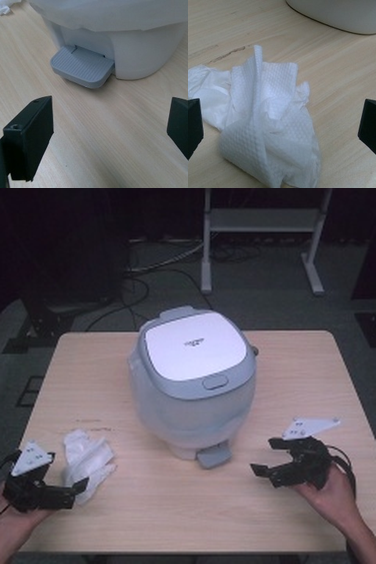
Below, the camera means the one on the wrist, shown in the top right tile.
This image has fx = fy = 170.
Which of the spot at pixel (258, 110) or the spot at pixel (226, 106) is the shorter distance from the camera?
spot at pixel (258, 110)

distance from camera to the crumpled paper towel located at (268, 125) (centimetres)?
14.0

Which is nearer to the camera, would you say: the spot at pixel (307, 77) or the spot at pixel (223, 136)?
spot at pixel (223, 136)

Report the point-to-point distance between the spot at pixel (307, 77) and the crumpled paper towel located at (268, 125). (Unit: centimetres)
9.1

